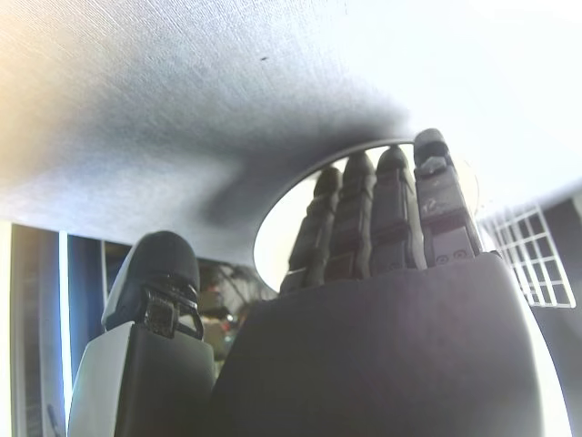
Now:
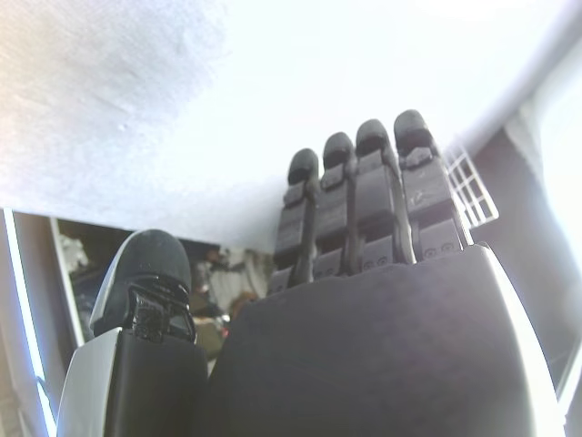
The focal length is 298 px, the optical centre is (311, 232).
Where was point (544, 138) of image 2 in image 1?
out of view
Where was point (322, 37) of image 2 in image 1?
[471, 131]
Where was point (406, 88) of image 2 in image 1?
[521, 174]
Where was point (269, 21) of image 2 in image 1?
[430, 115]
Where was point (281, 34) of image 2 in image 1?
[434, 126]
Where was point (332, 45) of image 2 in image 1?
[476, 138]
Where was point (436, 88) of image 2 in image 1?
[548, 176]
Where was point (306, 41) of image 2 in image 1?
[454, 133]
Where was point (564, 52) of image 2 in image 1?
out of view
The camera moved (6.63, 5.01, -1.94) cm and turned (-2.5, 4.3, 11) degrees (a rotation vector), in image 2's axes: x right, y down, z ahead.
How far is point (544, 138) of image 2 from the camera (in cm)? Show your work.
Match in image 1: out of view, so can't triangulate
Estimated depth: about 51.0 cm
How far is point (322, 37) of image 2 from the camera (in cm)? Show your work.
Match in image 1: (471, 131)
Lens distortion: small
With the camera's turn undone = (471, 131) rotated by (2.5, -4.3, -11) degrees = (423, 94)
Shift in x = 423 - 322 = 101 px
Pixels from centre = 423 - 311 = 112 px
Depth = (focal length * move right - pixels from centre * move ahead) / shift = (298 * 6.63 - 112 * (-1.94)) / 101 = (1975.74 - (-217.28)) / 101 = 2193.02 / 101 = 21.7 cm
